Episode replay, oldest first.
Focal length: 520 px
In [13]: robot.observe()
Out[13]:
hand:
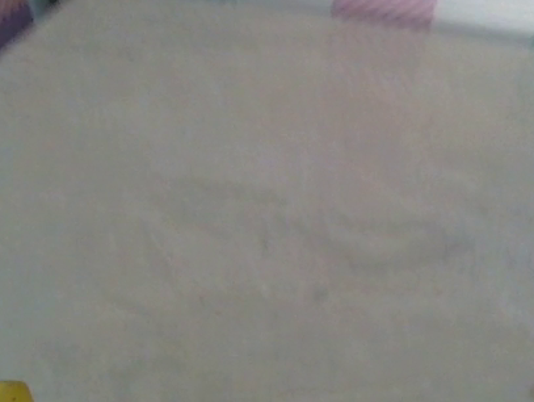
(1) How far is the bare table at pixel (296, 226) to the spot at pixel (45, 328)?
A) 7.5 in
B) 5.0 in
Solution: B) 5.0 in
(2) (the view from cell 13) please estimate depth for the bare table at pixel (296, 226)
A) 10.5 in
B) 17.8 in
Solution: A) 10.5 in
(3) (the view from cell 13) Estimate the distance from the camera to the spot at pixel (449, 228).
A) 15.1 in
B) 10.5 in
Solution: B) 10.5 in
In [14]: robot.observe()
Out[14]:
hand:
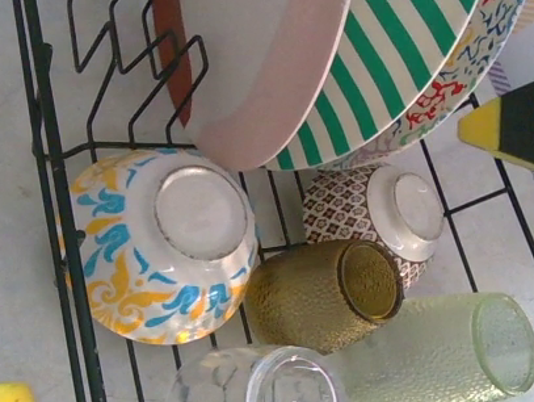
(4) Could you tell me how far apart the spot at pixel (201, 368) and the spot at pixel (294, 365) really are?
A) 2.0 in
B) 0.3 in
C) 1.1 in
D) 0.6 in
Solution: A) 2.0 in
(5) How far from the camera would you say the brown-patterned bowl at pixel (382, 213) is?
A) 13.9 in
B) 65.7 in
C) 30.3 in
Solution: A) 13.9 in
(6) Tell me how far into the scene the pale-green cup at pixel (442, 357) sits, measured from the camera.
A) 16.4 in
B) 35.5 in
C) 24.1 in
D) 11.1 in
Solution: D) 11.1 in
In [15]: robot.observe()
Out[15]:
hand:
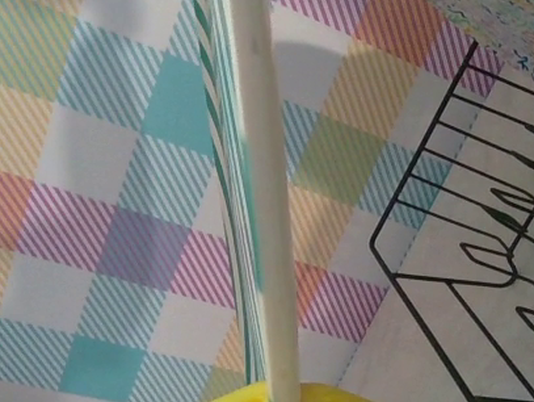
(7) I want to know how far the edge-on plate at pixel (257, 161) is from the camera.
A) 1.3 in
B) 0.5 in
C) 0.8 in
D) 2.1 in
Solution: D) 2.1 in
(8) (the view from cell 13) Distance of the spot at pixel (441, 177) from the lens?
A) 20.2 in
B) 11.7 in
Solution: B) 11.7 in
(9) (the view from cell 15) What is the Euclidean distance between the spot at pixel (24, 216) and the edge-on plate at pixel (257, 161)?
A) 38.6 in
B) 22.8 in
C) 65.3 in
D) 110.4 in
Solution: B) 22.8 in
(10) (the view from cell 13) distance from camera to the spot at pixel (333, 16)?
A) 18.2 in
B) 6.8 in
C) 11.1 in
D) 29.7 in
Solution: A) 18.2 in
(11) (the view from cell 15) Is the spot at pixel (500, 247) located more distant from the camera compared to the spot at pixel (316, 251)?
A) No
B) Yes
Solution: A) No
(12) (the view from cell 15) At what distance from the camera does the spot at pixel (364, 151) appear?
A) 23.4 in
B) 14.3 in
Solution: A) 23.4 in
